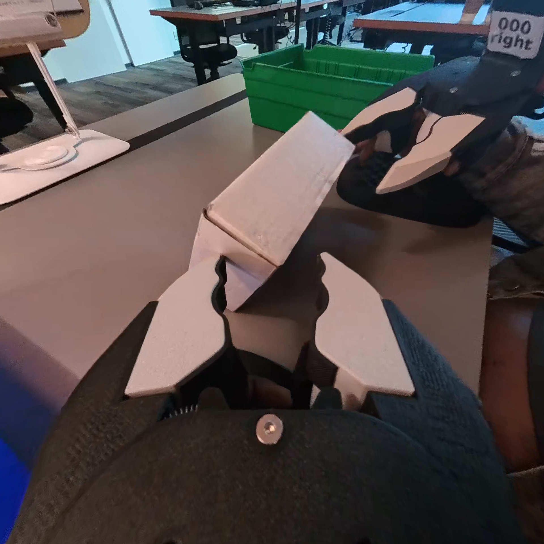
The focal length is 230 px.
Question: What's the depth to point (148, 60)?
Answer: 4023 mm from the camera.

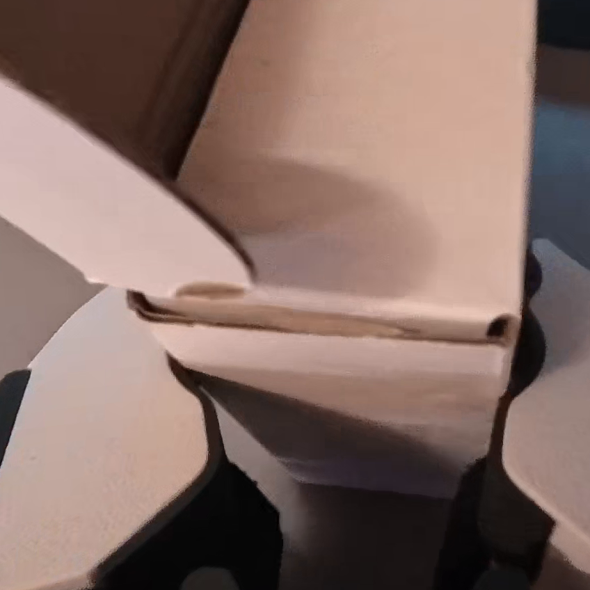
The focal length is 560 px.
Question: What's the depth to point (394, 566)?
Answer: 148 mm from the camera.

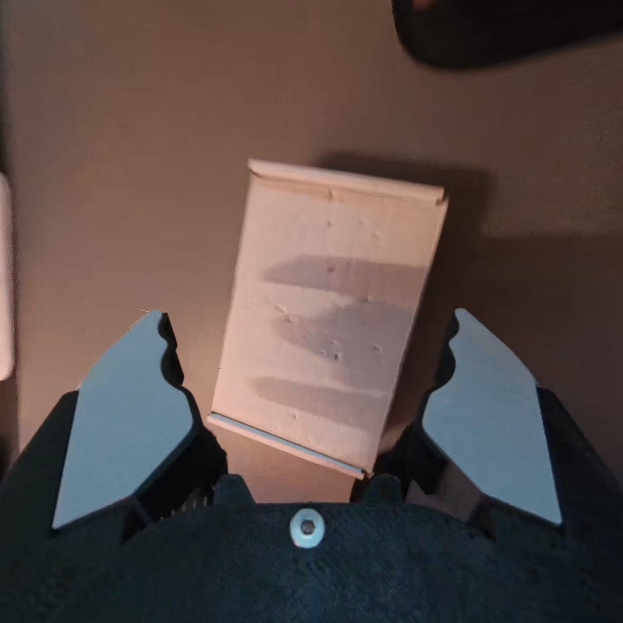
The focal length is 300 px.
Question: What's the depth to point (264, 324)?
Answer: 175 mm from the camera.

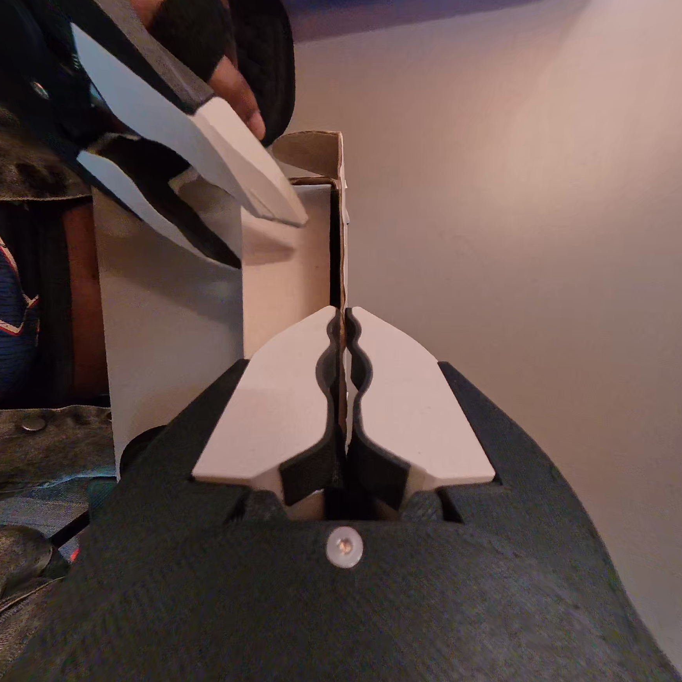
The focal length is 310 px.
Question: What's the depth to point (525, 621)?
Answer: 44 mm from the camera.

